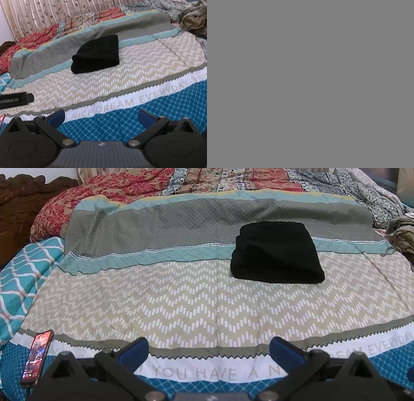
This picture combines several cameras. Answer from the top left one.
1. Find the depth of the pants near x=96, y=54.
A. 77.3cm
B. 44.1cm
B. 44.1cm
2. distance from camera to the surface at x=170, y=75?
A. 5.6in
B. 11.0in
B. 11.0in
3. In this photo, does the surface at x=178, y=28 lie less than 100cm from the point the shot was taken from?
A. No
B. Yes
B. Yes
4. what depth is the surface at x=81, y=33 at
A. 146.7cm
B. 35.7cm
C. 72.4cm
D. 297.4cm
C. 72.4cm
